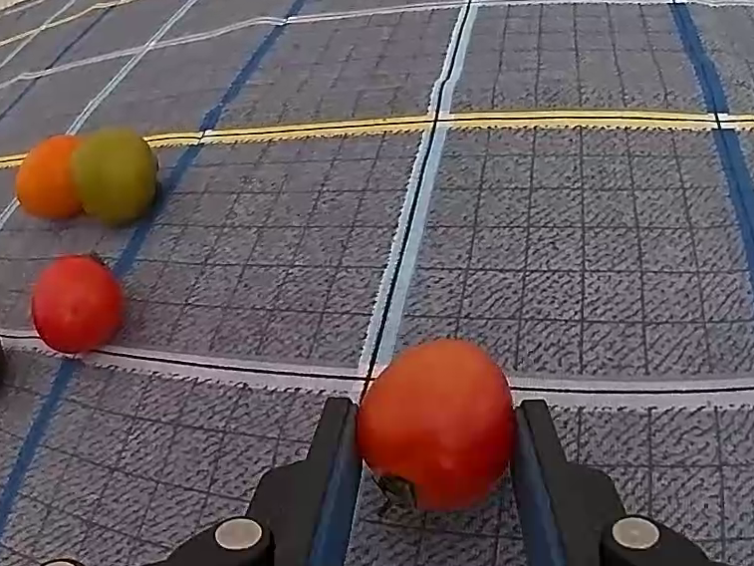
If the green fruit at (116,175) got shoved away from the red tomato at (436,424), would it move to the right from the camera's view?
=> no
Printed on a clear overhead transparency and flipped over, which side of the red tomato at (436,424) would the green fruit at (116,175) show up on, right or left?
=> right
